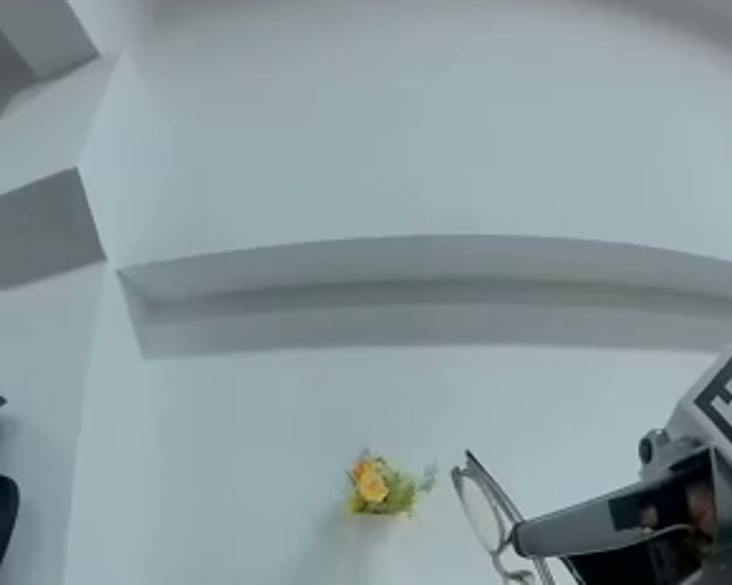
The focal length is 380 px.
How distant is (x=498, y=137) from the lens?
37.00 inches

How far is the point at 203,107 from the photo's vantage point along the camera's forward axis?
3.298ft

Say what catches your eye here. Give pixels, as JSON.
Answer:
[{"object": "glasses", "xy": [490, 515]}]

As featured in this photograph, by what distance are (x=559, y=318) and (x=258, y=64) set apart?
105.0 cm

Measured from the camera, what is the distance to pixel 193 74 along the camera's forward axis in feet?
3.64

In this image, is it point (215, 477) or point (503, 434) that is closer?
point (215, 477)

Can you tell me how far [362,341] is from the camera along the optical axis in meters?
0.83

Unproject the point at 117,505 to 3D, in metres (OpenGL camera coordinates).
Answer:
(-0.475, -0.409, -0.553)

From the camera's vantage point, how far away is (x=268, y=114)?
3.187 feet

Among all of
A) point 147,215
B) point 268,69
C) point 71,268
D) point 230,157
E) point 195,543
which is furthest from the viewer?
point 268,69

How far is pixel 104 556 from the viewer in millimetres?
474

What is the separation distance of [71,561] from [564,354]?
1.07 metres

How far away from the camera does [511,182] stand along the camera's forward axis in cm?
86.3

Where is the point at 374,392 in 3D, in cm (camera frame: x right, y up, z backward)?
(2.3, -19.9, -77.6)

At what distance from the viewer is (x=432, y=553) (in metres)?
0.62

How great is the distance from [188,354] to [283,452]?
0.32m

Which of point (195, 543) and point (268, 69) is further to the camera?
point (268, 69)

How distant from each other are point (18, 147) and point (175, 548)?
3.443 feet
